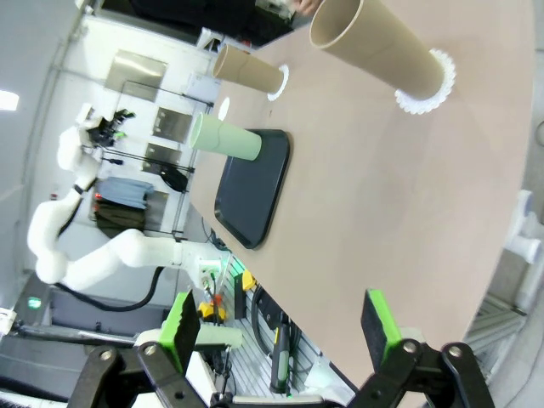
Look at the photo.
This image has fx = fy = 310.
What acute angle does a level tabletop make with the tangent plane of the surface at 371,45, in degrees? 85 deg.
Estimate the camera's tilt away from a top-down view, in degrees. 61 deg.
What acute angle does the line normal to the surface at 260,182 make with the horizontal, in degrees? 89 deg.
